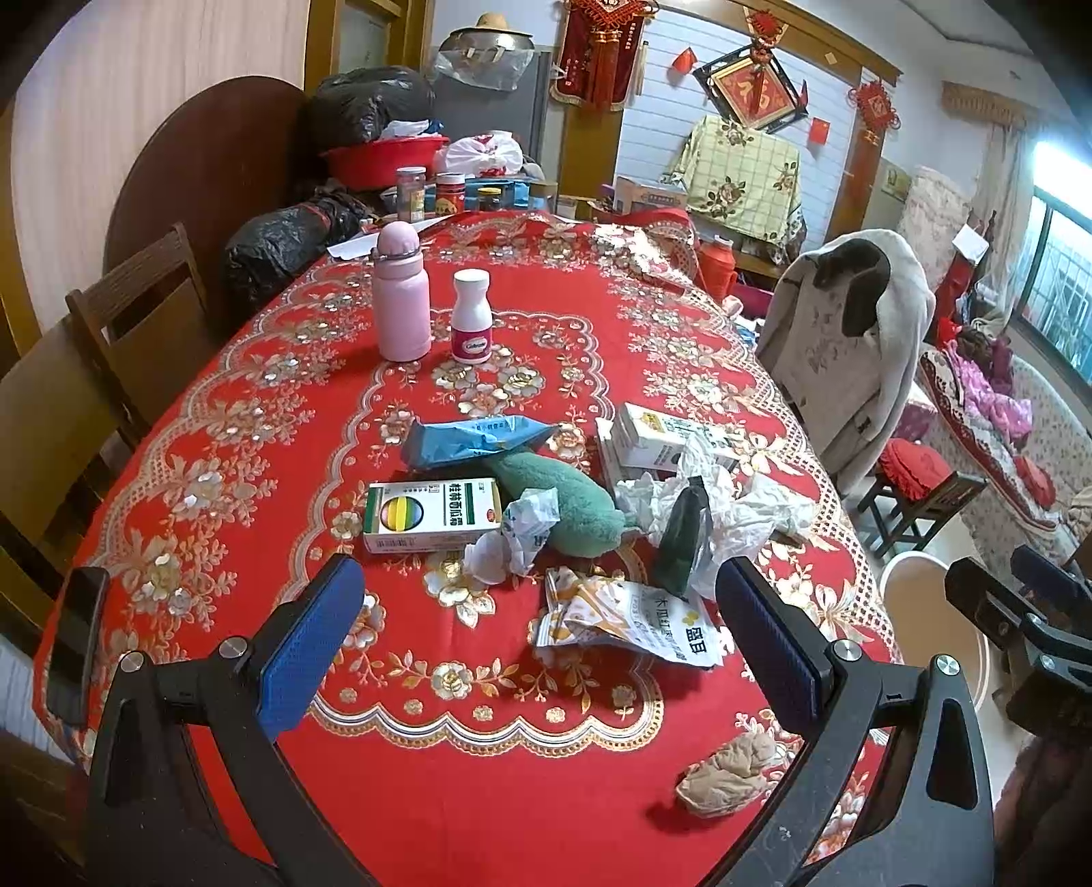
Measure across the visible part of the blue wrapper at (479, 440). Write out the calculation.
Actual size ≈ 12.1 cm
Edge pixels: (402, 447), (551, 435)
Size in pixels = √((551 - 402)² + (447 - 435)²) = 149 px
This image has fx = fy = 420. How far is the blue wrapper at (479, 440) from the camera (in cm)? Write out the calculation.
Distance = focal length · actual size / size in pixels = 420 · 12.1 / 149 = 34.1 cm
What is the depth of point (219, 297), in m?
0.800
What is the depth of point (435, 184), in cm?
88.8
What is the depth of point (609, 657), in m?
0.261
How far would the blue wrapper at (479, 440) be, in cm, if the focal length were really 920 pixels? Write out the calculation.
Distance = focal length · actual size / size in pixels = 920 · 12.1 / 149 = 74.7 cm
